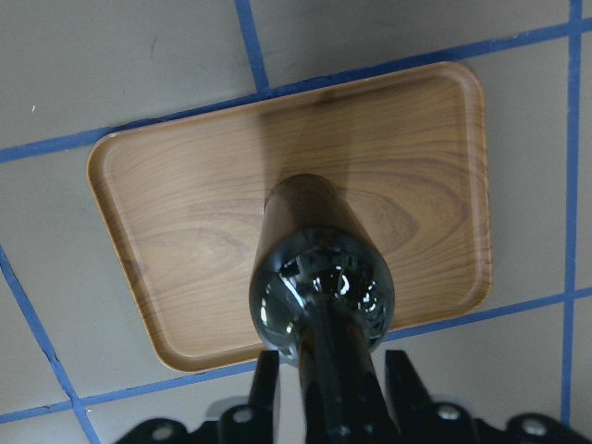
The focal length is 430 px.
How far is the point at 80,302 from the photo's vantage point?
376 millimetres

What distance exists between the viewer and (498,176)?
0.36 meters

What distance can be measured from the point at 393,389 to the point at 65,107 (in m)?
0.31

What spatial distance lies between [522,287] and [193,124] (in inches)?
13.03

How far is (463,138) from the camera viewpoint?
349mm

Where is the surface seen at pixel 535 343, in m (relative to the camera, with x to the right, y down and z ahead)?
(0.237, 0.120, 0.429)

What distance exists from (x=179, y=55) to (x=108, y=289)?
8.07 inches

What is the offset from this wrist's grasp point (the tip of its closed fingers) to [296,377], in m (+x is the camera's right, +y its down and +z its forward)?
(-0.015, 0.095, 0.264)

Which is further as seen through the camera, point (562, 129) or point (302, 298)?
point (562, 129)

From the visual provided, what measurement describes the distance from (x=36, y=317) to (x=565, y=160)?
1.570 feet

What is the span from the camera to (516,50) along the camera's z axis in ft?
1.08

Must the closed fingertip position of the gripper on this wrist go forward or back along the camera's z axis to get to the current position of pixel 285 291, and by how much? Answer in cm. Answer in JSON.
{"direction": "forward", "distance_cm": 3.1}

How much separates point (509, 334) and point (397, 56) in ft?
0.94

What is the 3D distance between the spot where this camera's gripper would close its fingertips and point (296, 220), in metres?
0.09

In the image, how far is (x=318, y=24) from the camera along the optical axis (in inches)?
12.34

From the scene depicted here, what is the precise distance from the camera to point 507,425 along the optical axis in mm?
108

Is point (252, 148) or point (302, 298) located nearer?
point (302, 298)

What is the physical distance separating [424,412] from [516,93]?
0.31 m

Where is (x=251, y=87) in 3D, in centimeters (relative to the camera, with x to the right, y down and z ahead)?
(-3.6, -10.3, 32.5)

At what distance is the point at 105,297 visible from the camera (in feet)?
1.23

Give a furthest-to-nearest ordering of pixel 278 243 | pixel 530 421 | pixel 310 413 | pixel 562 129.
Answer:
pixel 562 129, pixel 278 243, pixel 310 413, pixel 530 421

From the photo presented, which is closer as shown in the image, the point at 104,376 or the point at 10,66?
the point at 10,66

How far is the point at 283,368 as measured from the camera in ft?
1.37

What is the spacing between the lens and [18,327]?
38.0cm

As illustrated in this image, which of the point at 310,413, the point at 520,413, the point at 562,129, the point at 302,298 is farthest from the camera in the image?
the point at 520,413

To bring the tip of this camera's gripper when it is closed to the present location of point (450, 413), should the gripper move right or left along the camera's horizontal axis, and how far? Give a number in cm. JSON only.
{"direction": "right", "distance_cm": 2.7}

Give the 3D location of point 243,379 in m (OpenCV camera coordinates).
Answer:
(-0.053, 0.152, 0.418)
